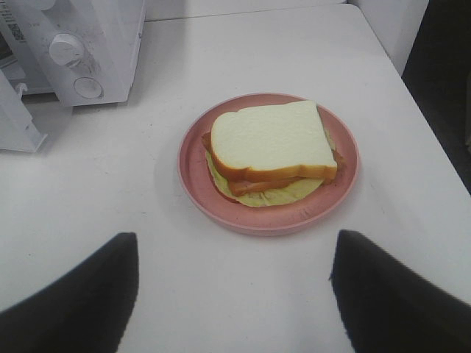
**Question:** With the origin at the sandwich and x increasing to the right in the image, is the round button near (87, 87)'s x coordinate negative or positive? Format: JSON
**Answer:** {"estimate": "negative"}

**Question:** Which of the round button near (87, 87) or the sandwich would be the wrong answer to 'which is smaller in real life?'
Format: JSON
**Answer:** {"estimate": "the sandwich"}

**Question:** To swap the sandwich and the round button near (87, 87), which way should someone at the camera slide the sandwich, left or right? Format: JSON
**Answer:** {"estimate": "left"}

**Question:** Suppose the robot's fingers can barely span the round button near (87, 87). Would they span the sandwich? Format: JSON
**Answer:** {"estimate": "no"}

